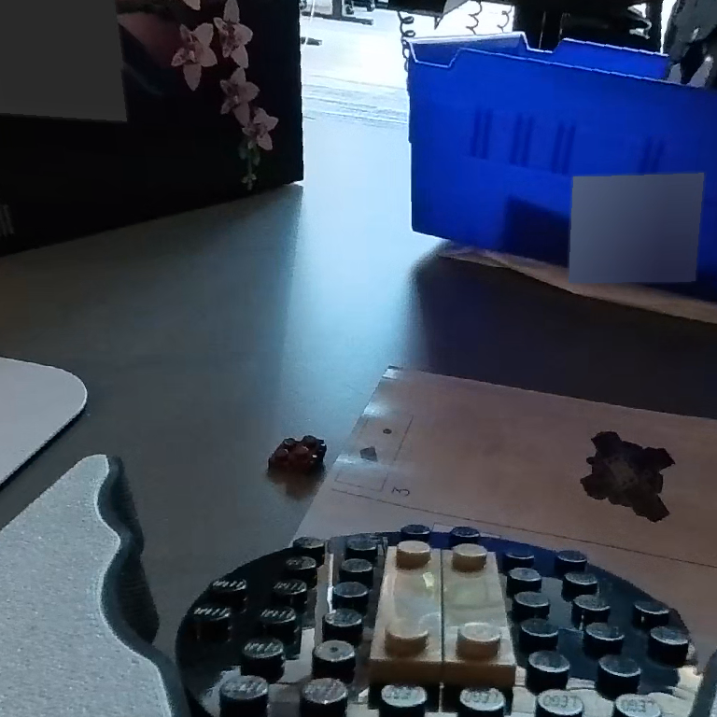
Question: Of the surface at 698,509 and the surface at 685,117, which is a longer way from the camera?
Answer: The surface at 685,117

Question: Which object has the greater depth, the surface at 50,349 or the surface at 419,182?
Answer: The surface at 419,182

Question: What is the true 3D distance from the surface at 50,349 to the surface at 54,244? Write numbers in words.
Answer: Thirteen centimetres

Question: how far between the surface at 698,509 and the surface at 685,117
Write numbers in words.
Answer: Twenty-one centimetres

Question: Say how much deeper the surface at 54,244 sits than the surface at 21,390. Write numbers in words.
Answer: Fifteen centimetres

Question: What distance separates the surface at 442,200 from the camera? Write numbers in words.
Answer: Forty-seven centimetres

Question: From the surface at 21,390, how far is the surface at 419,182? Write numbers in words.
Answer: Twenty-five centimetres

